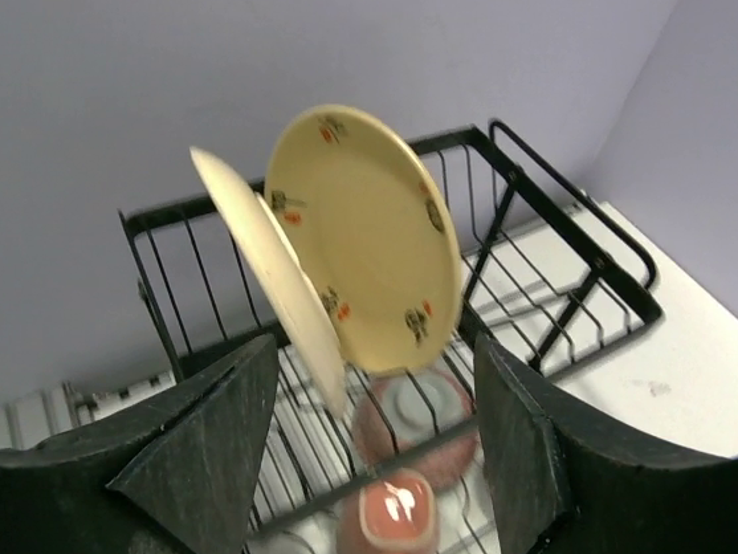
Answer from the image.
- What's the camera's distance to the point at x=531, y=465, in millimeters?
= 83
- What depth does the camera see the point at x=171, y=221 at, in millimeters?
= 323
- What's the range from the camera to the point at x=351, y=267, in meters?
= 0.309
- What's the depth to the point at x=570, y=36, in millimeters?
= 511
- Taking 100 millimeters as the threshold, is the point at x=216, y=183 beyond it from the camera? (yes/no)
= yes
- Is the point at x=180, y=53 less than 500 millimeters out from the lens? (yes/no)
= yes
